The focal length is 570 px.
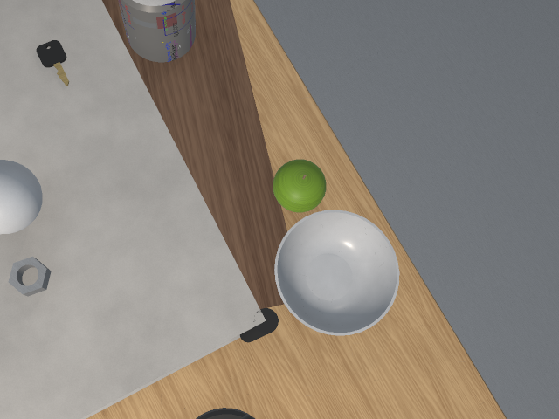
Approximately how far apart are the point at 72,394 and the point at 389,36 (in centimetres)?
131.7

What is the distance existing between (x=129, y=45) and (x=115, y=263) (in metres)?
0.37

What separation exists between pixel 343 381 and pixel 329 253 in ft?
0.48

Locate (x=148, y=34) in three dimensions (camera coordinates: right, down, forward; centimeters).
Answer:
(-15.2, -20.3, 65.7)

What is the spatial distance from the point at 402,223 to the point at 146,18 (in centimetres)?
90.9

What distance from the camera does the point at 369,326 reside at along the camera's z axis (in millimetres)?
621

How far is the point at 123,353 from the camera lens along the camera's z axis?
17.19 inches

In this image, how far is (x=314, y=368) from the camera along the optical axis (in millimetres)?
648

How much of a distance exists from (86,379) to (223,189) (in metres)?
0.31

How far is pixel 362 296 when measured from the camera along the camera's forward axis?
667 mm

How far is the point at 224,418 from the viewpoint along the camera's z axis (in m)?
0.59

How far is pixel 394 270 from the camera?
25.37 inches

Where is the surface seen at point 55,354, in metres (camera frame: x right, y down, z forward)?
(-0.171, 0.111, 0.430)

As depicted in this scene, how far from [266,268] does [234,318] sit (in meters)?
0.22

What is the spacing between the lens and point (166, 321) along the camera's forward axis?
44.7 cm

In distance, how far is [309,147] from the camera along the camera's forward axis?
2.355 ft

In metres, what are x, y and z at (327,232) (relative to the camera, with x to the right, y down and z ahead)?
(0.057, 0.027, 0.675)

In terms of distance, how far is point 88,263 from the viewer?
17.75 inches
